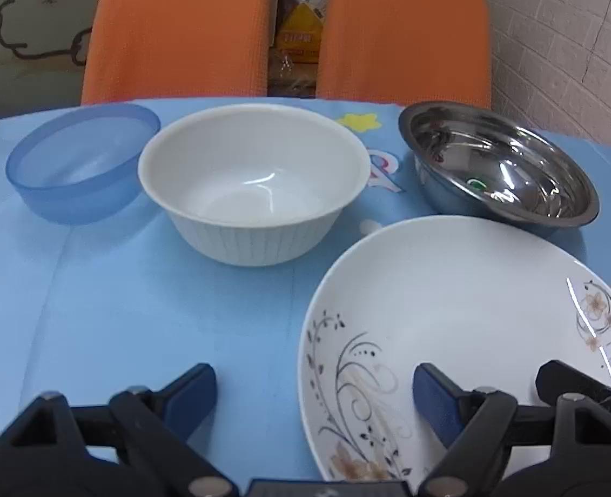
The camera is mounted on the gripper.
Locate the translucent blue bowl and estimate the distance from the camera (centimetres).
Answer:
(80, 162), 24.4cm
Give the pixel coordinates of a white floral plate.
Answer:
(469, 313)
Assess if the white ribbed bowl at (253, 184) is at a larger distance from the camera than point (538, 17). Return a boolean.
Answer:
False
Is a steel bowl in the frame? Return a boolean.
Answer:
True
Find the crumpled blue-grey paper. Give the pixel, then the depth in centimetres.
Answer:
Not in view
